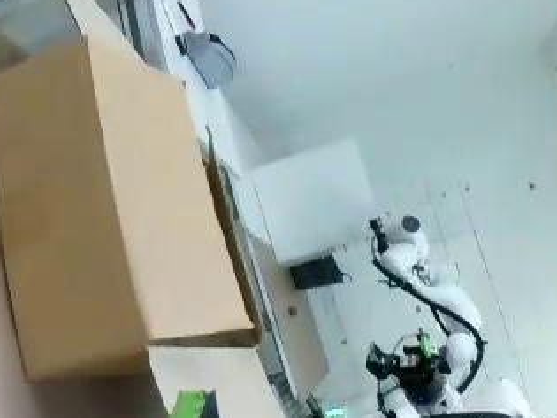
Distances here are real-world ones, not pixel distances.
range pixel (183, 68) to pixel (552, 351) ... 268cm
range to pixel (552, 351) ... 316cm
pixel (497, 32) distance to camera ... 300cm
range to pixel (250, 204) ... 227cm
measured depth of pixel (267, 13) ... 230cm
